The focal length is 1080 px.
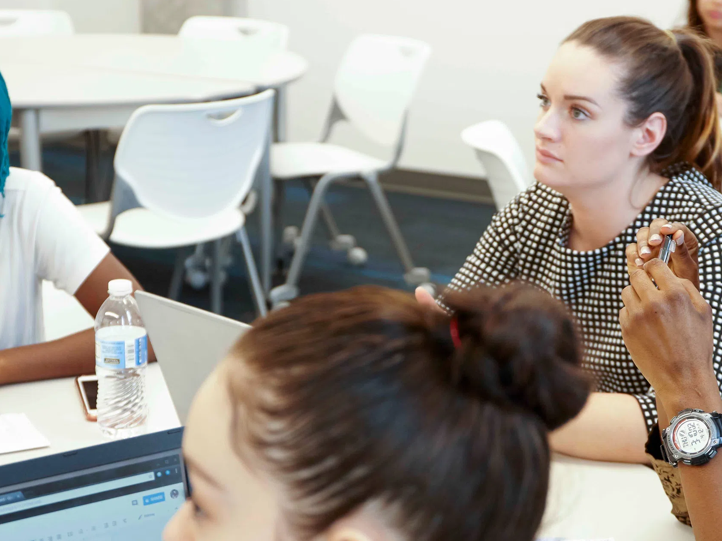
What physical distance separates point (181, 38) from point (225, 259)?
1.36m

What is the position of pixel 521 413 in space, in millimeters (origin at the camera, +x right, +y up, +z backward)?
(100, -89, -665)

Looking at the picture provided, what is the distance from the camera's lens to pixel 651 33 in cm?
183

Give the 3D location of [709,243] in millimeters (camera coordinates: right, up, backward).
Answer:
(542, 43, -1643)

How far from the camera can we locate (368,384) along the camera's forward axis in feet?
2.11

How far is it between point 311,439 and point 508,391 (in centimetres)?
12

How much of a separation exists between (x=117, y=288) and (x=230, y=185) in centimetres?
169

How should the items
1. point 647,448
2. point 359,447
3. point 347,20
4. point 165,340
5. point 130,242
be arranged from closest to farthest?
point 359,447
point 647,448
point 165,340
point 130,242
point 347,20

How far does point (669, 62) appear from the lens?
1.82 metres

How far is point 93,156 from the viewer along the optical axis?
4.46m

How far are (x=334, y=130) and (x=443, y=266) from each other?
5.66ft

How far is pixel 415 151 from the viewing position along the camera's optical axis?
19.6ft

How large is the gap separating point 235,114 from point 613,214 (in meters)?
1.73

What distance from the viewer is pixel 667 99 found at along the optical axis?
5.93 ft

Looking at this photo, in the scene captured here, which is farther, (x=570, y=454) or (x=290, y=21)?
(x=290, y=21)

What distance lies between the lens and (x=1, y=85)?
186 cm

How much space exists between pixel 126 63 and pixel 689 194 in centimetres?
288

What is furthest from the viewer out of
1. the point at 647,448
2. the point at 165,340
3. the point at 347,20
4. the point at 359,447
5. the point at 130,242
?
the point at 347,20

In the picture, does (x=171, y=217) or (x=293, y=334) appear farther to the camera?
(x=171, y=217)

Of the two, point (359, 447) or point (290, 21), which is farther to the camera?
point (290, 21)

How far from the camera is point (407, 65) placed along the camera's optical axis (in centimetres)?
422

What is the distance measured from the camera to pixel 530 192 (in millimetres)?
1960

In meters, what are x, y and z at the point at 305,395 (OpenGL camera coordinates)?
(-0.03, -0.08, -0.65)
